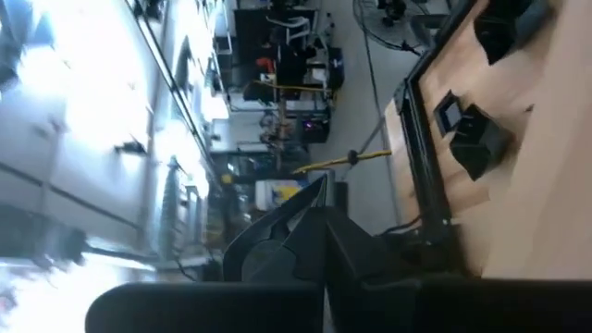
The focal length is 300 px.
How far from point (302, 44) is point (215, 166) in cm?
228.9

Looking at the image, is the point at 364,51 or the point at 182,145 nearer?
the point at 364,51

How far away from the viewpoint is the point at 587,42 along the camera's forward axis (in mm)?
173

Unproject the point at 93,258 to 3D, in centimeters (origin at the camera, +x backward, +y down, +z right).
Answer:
(-314.0, 94.4, -210.2)

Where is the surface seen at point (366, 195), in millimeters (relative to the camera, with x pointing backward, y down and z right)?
(-3293, 291, 808)

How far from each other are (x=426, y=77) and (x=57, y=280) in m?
3.399

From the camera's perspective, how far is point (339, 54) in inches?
162.67

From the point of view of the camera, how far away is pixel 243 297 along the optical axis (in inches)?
1.36

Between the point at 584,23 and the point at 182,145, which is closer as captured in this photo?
the point at 584,23

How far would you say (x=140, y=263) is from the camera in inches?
151.91

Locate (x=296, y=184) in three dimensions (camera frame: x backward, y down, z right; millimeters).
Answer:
(-1088, 56, 12)

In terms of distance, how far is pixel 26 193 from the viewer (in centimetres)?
254.2

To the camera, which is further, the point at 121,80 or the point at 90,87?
the point at 121,80

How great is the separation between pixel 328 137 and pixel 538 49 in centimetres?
463.7

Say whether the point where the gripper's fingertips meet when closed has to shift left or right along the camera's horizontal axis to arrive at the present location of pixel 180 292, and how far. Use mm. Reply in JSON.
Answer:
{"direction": "left", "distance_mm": 23}

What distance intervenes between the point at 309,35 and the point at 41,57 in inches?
120.38

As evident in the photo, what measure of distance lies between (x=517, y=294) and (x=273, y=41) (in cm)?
460.4

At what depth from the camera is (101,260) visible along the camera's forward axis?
10.665 feet

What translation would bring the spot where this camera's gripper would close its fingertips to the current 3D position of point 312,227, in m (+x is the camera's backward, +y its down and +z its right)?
(0.024, -0.002, -0.005)

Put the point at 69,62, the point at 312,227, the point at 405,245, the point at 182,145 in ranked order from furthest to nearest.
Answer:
1. the point at 182,145
2. the point at 69,62
3. the point at 405,245
4. the point at 312,227

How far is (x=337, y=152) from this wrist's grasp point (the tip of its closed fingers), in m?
4.449

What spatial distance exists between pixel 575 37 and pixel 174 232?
4.733 m

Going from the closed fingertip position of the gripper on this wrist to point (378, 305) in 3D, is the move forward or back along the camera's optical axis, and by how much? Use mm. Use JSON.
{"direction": "back", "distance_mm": 55}

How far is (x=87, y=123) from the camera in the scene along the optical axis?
127.03 inches

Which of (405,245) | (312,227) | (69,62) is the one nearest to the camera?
(312,227)

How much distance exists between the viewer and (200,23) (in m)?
4.659

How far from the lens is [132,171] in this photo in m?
3.953
